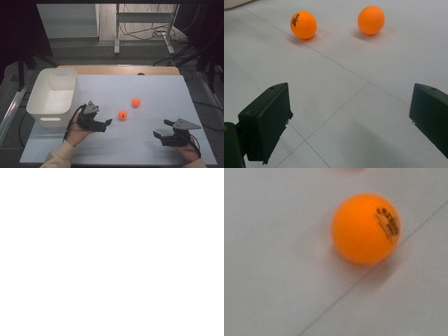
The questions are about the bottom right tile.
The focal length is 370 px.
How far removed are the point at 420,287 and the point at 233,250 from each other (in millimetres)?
115

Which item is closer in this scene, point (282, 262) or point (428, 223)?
point (282, 262)

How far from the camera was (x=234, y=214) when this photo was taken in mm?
242

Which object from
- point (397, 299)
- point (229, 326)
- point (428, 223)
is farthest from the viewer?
point (428, 223)

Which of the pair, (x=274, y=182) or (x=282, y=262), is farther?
(x=274, y=182)

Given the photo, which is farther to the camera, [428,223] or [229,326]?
[428,223]

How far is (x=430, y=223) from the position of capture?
255 mm

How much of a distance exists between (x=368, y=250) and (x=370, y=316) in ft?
0.12

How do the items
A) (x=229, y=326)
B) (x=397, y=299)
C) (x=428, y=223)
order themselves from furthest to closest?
(x=428, y=223) → (x=397, y=299) → (x=229, y=326)

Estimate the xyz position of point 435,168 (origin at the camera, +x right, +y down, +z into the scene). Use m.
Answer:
(0.076, -0.063, 0.291)

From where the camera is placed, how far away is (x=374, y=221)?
0.20 meters

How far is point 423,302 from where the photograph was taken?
215mm

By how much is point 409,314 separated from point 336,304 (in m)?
0.04

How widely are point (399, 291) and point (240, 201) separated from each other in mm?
121

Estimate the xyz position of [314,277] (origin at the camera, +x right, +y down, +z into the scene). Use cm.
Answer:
(-1.3, 1.5, 21.8)

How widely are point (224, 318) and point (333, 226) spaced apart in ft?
0.26

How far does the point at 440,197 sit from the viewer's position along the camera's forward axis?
10.71 inches

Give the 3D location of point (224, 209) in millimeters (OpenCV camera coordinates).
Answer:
(-73, -28, 243)

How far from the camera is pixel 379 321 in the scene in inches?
8.03

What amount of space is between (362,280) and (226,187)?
11.6 cm

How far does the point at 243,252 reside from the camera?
224 mm

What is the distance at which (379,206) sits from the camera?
20.3 centimetres

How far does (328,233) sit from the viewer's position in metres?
0.24
